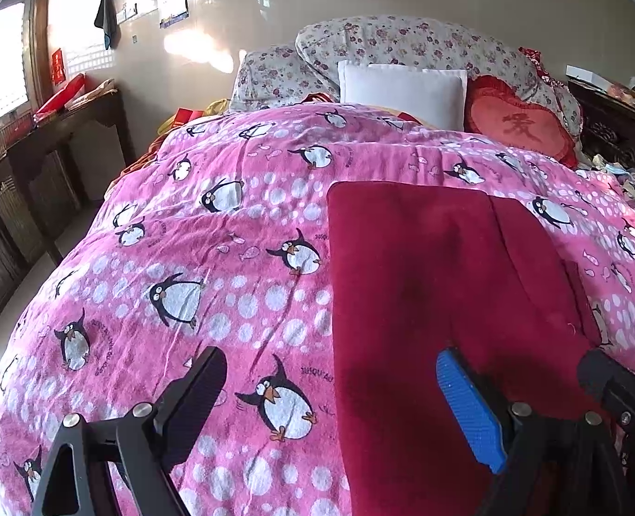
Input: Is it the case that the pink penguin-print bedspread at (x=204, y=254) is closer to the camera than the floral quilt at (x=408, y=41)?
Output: Yes.
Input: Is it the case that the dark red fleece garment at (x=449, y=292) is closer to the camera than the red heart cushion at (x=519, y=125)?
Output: Yes.
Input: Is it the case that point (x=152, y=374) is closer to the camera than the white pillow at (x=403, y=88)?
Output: Yes.
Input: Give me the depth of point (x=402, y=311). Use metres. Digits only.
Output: 0.153
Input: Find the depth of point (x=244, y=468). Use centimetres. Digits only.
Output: 13.4
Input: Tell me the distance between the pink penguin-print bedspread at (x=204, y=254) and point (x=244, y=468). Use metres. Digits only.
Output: 0.191
